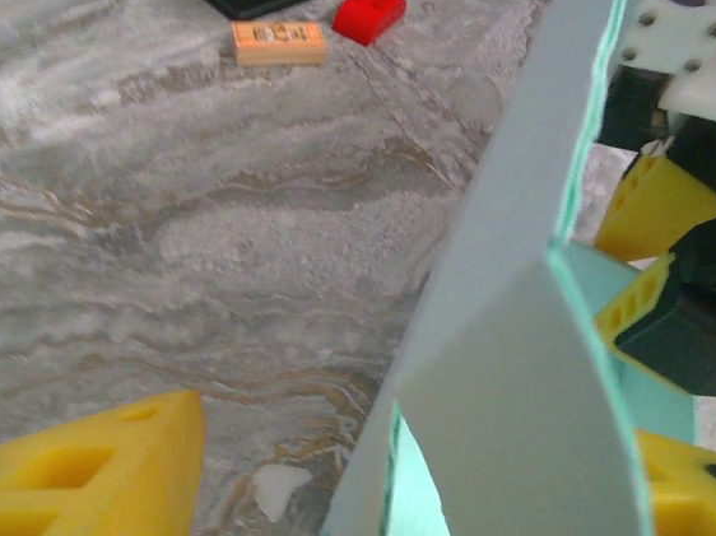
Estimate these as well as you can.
How long is the small wooden block seen at (261, 42), as best you can tell, in mm? Reply in plain English. Answer: Roughly 60 mm at its longest.
What's the straight distance from the small wooden block seen at (261, 42) over to the red block seen at (366, 14), in mm? Reply in plain English. Answer: About 85 mm apart.
